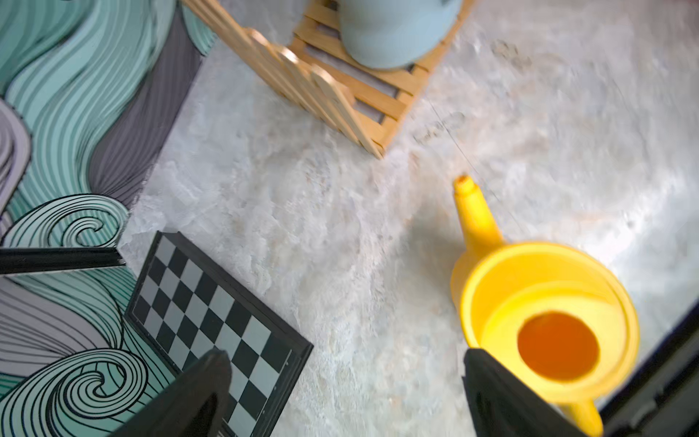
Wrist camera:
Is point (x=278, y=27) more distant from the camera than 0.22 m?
yep
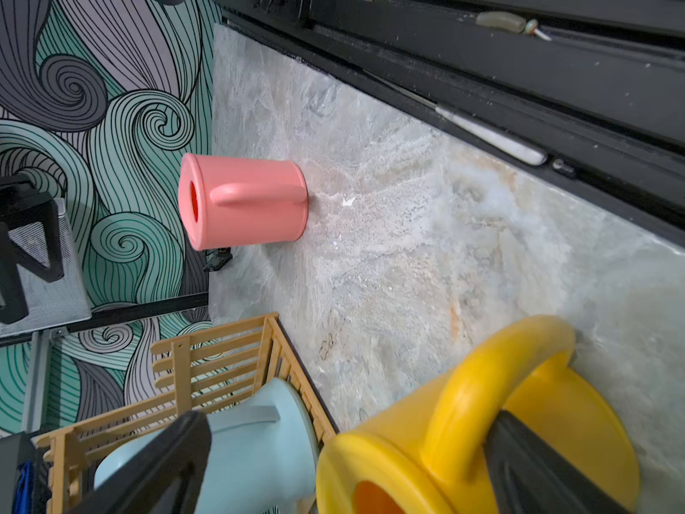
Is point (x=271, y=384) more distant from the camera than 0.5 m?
nope
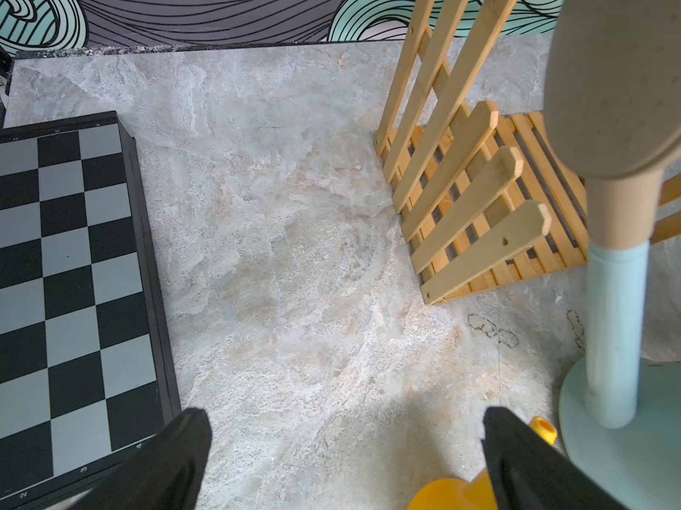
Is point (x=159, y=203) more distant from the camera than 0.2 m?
yep
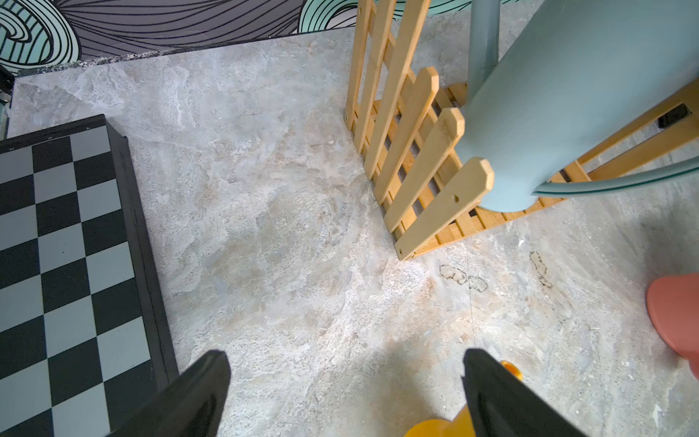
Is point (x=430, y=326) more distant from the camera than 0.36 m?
nope
